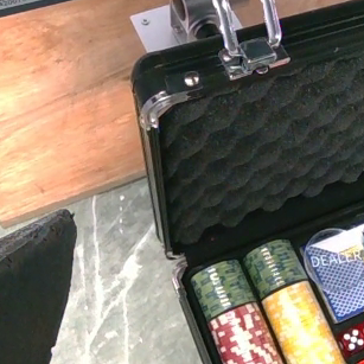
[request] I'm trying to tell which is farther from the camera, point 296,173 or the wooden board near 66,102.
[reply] The wooden board near 66,102.
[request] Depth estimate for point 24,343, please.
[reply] 12.0 cm.
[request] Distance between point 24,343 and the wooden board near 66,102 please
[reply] 38.5 cm.
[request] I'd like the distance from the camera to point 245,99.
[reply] 25.2 cm.
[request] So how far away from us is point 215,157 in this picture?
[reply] 29.3 cm.
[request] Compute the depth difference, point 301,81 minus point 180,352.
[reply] -14.8 cm.
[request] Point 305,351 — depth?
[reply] 35.9 cm.
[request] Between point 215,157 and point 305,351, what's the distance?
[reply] 16.5 cm.
